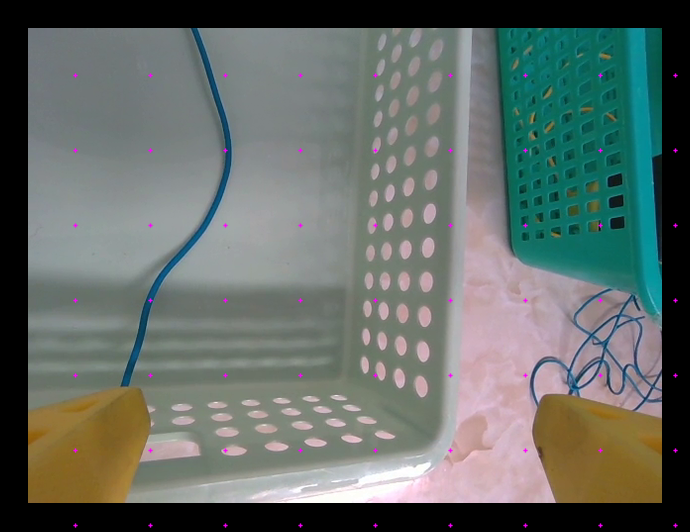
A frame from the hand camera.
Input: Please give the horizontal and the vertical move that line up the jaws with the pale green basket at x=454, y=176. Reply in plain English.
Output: Slide 4.5cm right and 3.6cm up.
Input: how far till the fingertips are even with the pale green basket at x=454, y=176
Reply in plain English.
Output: 8.8cm more.
